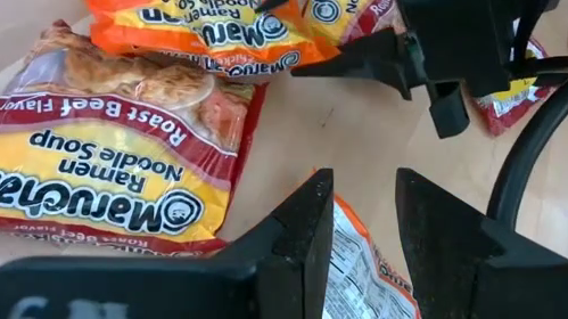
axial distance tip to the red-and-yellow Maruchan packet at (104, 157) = 6 cm
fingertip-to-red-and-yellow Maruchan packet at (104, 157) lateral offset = 12 cm left
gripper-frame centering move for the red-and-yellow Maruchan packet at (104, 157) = 12 cm left; 2 cm down
